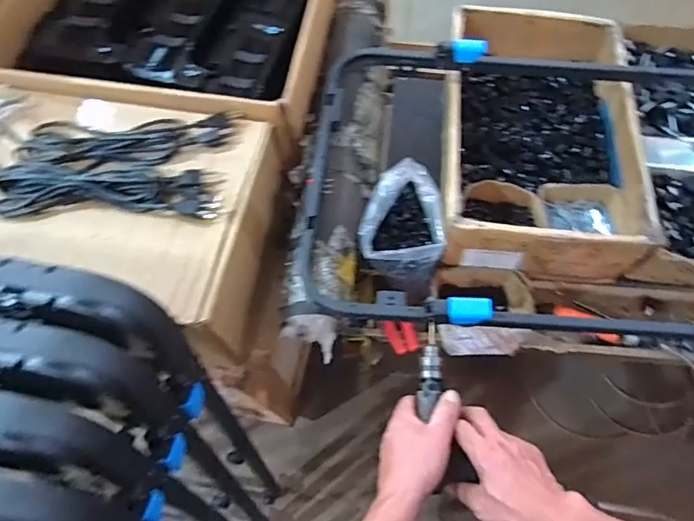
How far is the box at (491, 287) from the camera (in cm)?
91.0
